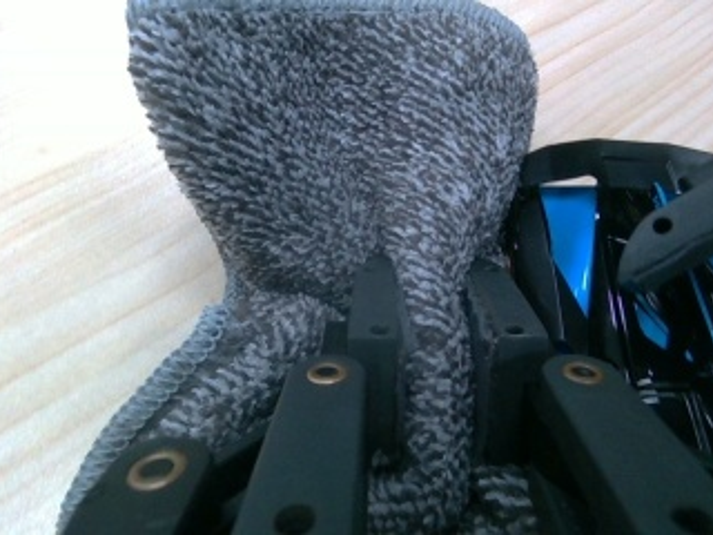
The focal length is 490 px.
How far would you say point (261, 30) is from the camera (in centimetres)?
7.9

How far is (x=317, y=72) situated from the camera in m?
0.083

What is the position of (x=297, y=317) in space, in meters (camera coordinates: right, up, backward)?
(-0.011, -0.009, -0.089)

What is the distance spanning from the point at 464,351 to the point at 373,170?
0.036 metres

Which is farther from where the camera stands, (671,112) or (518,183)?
(671,112)

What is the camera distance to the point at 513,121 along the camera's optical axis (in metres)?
0.091

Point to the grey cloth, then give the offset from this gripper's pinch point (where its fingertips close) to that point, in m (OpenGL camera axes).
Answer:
(355, 210), offset (-0.016, 0.018, 0.024)

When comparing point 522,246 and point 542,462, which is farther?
point 522,246

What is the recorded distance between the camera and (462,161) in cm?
8.6

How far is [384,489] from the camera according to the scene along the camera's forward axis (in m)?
0.071

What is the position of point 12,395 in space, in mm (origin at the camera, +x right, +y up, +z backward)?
(-76, -28, -110)

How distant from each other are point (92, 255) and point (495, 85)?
0.107 metres

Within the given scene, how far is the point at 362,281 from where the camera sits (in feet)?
0.274

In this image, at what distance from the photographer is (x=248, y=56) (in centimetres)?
7.8

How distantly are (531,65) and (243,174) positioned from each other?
0.059 meters

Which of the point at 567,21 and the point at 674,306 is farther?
the point at 567,21

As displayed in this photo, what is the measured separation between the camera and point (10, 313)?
119 mm

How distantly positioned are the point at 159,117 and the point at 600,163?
0.097 metres
